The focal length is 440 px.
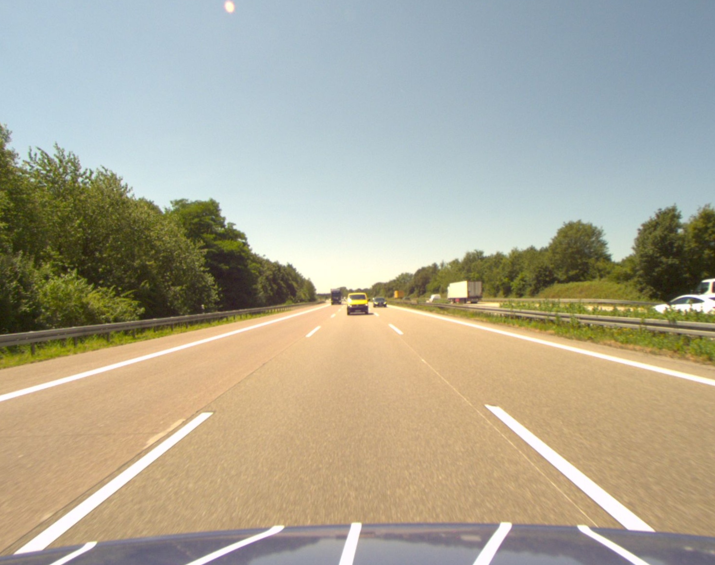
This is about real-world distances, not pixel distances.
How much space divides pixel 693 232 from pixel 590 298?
1349cm

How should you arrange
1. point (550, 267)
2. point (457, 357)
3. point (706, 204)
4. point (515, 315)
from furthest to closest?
1. point (550, 267)
2. point (706, 204)
3. point (515, 315)
4. point (457, 357)

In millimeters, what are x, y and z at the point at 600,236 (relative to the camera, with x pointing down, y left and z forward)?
(-7570, -40502, 74380)

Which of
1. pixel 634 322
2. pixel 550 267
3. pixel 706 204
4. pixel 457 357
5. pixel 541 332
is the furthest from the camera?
pixel 550 267

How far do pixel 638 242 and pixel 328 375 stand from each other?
6018 centimetres

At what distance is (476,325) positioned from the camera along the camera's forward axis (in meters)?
22.3

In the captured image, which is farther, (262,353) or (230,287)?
(230,287)

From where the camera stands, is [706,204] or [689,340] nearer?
[689,340]

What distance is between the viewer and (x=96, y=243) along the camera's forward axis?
1184 inches

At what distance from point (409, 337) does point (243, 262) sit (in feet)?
118

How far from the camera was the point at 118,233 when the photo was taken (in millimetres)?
33514

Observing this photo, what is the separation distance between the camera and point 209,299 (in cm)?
4004

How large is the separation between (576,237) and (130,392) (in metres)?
74.9

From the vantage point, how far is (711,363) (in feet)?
29.3

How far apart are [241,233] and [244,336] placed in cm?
3560

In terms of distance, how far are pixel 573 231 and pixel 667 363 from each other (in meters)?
68.9

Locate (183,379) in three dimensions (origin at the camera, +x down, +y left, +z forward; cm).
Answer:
(207, 368, 924)

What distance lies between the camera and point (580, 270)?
71.2 meters

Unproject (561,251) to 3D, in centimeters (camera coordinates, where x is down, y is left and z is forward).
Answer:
(-492, -3337, 7281)

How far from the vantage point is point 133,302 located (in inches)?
1043

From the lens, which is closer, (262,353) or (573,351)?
(573,351)

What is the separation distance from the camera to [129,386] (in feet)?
28.8

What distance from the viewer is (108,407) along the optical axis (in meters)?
6.98
